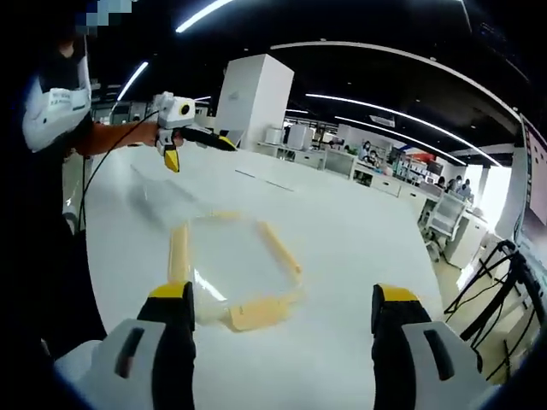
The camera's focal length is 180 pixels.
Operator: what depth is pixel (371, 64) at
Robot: 1763 millimeters
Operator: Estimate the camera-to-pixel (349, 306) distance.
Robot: 262 millimeters
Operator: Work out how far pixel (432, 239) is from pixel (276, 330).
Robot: 3153 millimeters
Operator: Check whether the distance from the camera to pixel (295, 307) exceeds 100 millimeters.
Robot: Yes
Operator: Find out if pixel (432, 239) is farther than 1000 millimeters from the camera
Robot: Yes
